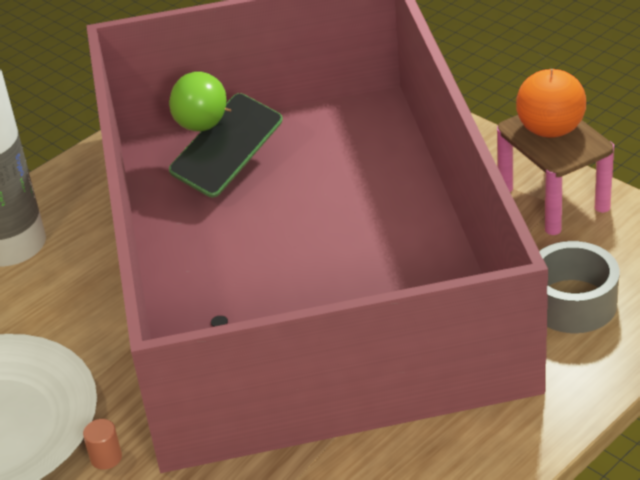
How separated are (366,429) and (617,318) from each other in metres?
0.31

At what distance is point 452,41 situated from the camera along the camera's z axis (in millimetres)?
3288

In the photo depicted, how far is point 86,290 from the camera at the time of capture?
1.67m

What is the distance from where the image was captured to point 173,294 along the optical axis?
5.396 ft

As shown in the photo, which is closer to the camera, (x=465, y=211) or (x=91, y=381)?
(x=91, y=381)

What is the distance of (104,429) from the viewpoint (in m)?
1.44

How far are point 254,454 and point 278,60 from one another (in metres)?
0.61

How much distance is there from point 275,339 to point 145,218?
448mm

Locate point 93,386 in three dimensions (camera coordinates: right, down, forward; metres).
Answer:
(-0.237, 0.153, 1.513)

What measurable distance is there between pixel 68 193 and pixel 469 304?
0.64m

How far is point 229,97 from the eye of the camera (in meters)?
1.89

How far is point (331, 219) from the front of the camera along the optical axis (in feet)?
5.66

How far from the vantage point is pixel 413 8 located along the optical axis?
5.762ft

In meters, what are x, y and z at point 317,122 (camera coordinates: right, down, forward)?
(-0.003, -0.153, 1.880)

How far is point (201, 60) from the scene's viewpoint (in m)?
1.84

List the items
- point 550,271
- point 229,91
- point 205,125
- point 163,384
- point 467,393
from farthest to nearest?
1. point 229,91
2. point 205,125
3. point 550,271
4. point 467,393
5. point 163,384
